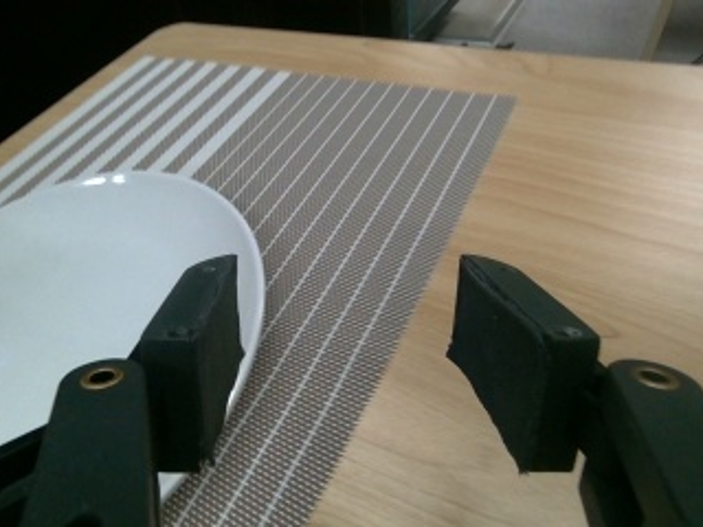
Operator: From this vantage point, how far off is the placemat @ (361,163) in millimetres? Leave out the unit.
Robot: 259
Operator: From this vantage point, how far off is the plate @ (42,297) in millimetres? Leave out the unit.
Robot: 226
Operator: From this vantage point, how far off is point (119,88) in millimetres? Leave out the unit.
Robot: 356
Operator: From this vantage point, how far off is point (51,198) in millimetres? Leave out the unit.
Robot: 248
Operator: From this vantage point, how far off is point (425,330) in millimetres? Leave out the unit.
Robot: 190
